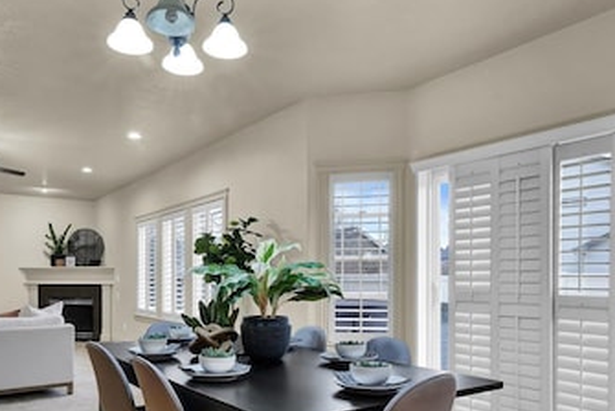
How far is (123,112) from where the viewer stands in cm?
493

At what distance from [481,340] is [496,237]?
70cm

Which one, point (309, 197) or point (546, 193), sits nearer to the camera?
point (546, 193)

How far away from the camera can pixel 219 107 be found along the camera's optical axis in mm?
4858

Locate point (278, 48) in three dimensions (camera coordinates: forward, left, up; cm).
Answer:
(371, 20, 100)

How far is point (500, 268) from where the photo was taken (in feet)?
12.1

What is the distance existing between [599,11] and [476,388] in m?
2.47

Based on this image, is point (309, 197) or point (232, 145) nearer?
point (309, 197)

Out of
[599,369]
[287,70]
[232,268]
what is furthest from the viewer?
[287,70]

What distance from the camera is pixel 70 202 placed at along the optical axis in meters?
9.56

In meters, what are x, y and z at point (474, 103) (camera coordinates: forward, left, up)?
(4.02, -1.14, 0.68)

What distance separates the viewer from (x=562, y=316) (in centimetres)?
338

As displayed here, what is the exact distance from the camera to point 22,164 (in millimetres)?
6870

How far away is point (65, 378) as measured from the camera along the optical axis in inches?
194

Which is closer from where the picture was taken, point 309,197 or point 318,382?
point 318,382

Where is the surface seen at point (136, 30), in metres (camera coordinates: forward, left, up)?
(2.18, 0.66, 0.67)

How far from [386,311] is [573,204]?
1545mm

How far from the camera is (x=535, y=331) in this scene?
348 centimetres

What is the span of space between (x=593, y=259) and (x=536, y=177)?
603 millimetres

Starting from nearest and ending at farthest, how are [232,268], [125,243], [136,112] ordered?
[232,268], [136,112], [125,243]

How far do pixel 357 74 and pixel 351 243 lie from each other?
1277 millimetres

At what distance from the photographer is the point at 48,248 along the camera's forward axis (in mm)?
9193

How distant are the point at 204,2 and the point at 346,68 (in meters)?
1.29
